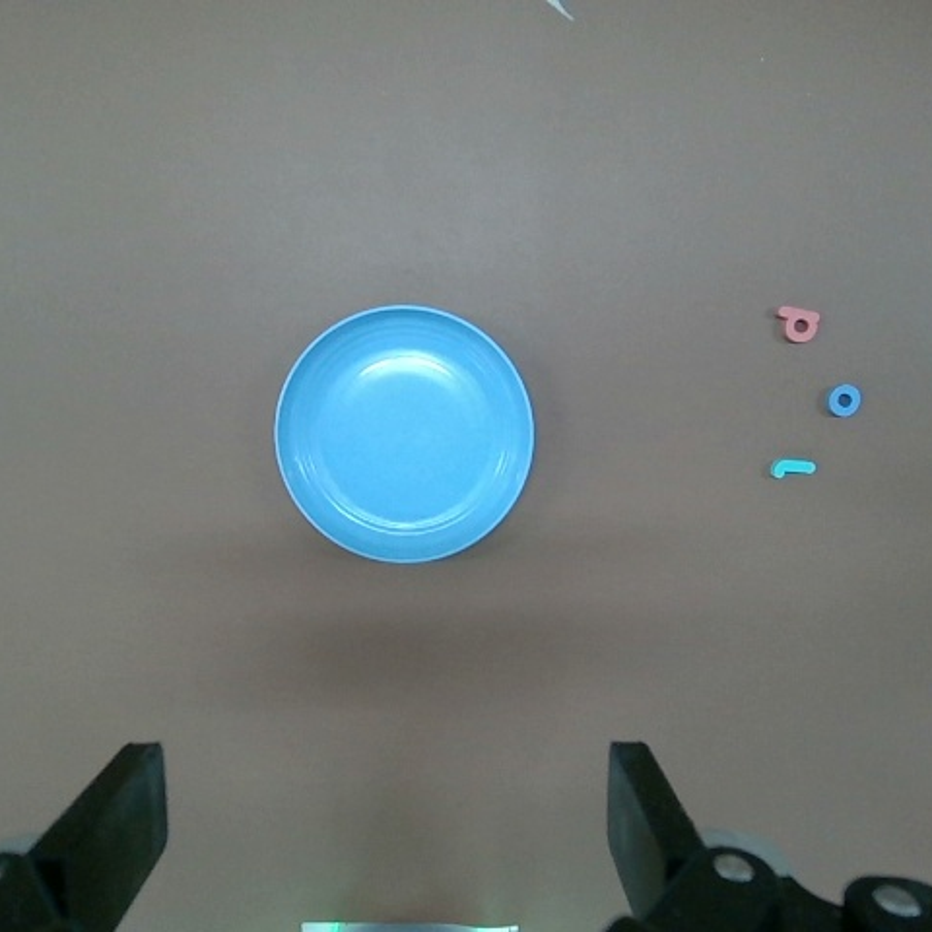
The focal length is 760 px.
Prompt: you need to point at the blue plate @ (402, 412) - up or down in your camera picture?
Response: up

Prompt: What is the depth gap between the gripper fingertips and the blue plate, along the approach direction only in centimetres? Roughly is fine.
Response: 43 cm

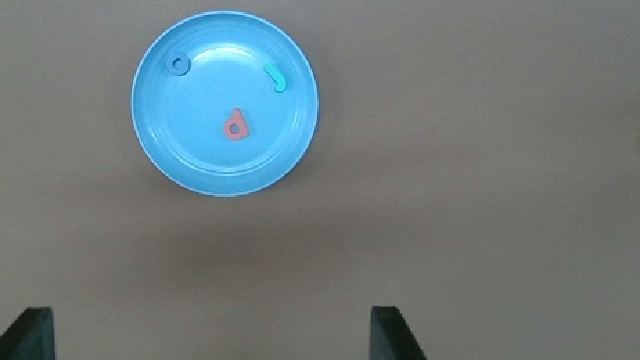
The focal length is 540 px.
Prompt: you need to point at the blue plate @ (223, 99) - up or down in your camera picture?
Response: up

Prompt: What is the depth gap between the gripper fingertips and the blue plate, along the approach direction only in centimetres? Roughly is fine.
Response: 43 cm

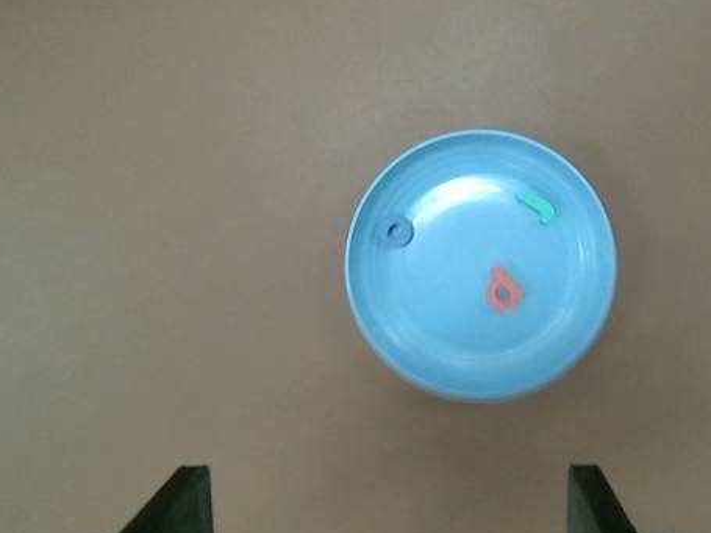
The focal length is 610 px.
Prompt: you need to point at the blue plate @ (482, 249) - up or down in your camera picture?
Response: up

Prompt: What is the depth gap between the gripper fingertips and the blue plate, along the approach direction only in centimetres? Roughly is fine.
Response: 30 cm

